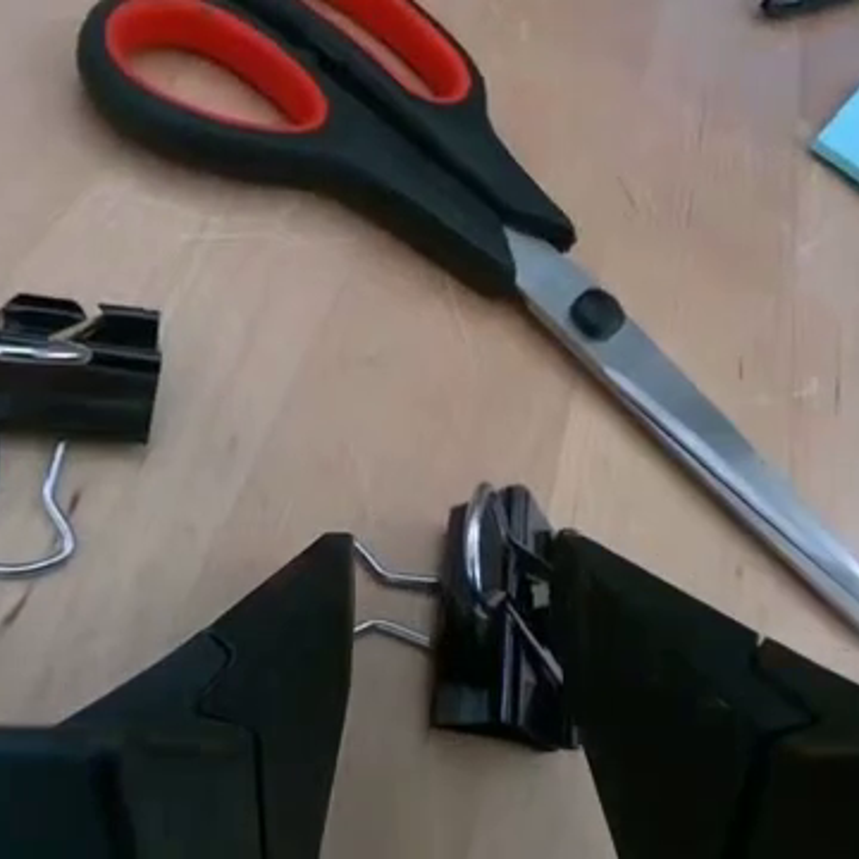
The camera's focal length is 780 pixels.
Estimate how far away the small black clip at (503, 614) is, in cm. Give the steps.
Real size ≈ 3.7 cm
Opposite edges: (503, 487), (503, 738)
Apparent size = 738 - 487 = 251 px
Distance = focal length * real size / apparent size = 780 * 3.7 / 251 = 11.5 cm
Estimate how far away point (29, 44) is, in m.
0.144
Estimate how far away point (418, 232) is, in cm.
14.6
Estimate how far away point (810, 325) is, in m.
0.178
